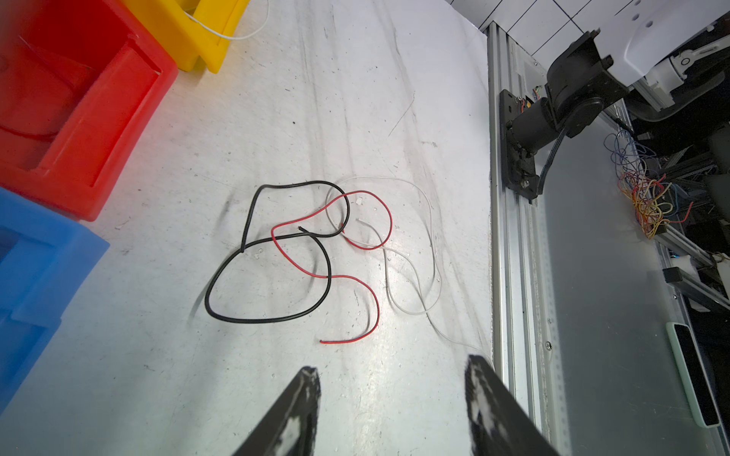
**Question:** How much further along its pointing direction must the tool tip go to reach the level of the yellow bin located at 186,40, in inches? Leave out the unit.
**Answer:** 6.0

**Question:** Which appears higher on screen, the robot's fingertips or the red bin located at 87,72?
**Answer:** the red bin located at 87,72

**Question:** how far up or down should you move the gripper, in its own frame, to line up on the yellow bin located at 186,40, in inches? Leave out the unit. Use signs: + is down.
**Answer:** -4.6

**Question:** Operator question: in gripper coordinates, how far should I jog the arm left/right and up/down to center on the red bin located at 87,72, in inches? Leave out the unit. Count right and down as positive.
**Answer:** [-7.9, -3.9]

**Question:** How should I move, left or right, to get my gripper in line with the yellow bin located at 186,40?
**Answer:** left

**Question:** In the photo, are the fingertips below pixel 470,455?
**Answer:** no

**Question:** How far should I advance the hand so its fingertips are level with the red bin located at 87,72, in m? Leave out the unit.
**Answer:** 0.143

